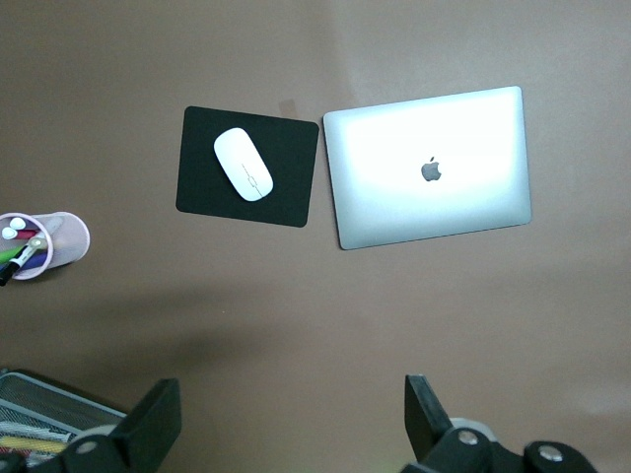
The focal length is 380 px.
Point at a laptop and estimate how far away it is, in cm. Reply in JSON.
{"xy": [428, 168], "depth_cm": 58.4}
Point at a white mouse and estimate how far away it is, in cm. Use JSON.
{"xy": [244, 167], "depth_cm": 56.8}
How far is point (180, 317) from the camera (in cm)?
61.9
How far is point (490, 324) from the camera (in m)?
0.621
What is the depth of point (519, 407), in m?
0.637
